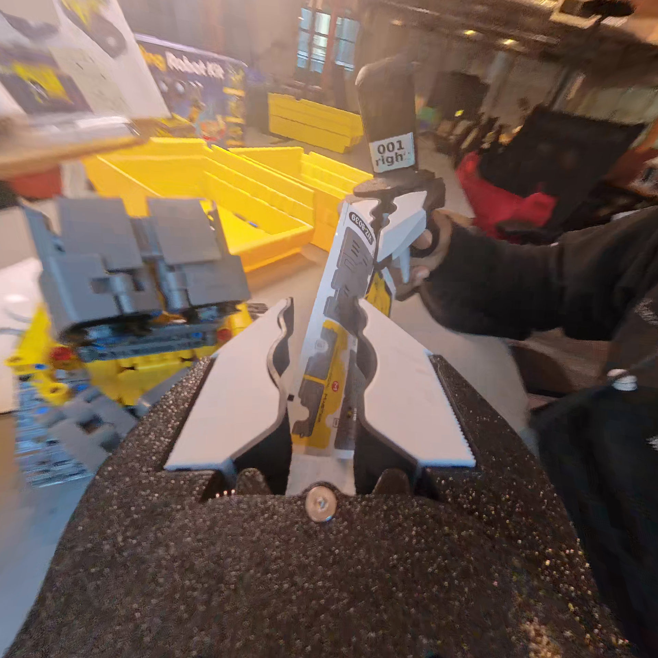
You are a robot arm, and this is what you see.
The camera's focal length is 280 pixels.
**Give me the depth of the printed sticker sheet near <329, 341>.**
140 millimetres

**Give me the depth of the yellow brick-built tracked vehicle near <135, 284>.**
121 millimetres

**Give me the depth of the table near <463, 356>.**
368 millimetres

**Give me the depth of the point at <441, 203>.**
222 millimetres

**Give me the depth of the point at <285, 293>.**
396 millimetres

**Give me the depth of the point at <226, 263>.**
142 millimetres

